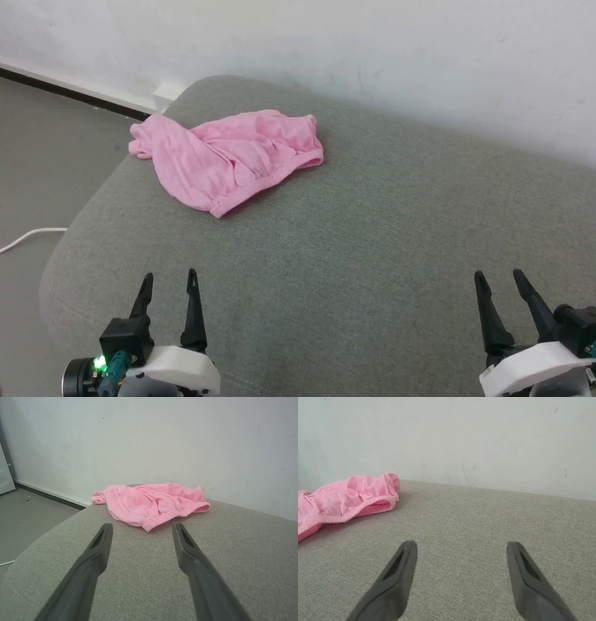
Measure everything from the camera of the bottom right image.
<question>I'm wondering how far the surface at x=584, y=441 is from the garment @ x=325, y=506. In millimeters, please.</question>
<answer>About 488 mm.</answer>
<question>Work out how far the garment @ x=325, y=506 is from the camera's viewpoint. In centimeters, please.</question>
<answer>About 40.6 cm from the camera.</answer>
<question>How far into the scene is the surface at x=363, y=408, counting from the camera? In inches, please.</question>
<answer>Close to 29.7 in.</answer>
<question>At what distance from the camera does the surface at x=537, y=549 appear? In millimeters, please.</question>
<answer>Looks like 266 mm.</answer>
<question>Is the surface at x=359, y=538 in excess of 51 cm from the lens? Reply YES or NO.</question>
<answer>NO</answer>
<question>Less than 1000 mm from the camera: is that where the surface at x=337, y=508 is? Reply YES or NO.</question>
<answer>YES</answer>
